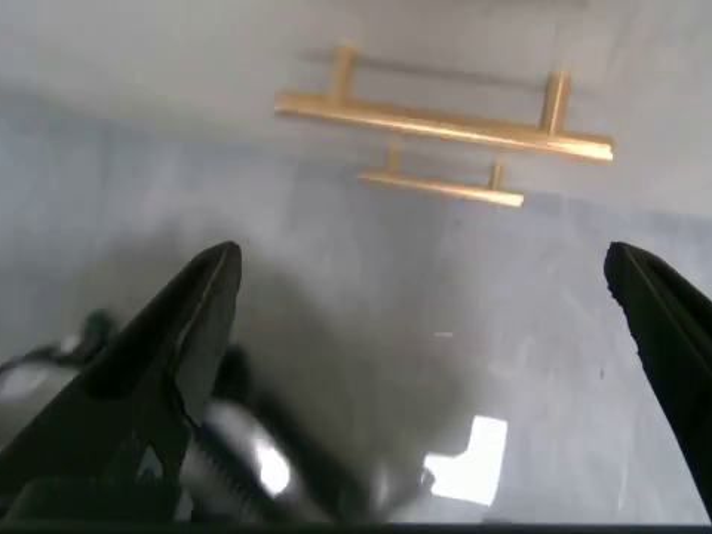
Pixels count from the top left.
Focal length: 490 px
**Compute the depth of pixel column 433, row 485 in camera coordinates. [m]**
That's 0.66 metres.

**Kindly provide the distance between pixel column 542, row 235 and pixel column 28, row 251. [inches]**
That's roughly 26 inches.

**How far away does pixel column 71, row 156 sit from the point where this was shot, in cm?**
64 centimetres from the camera.

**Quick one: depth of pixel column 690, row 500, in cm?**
Depth: 61 centimetres.

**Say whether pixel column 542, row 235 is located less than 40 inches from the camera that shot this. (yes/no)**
Yes

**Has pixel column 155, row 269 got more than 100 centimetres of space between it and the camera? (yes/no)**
No

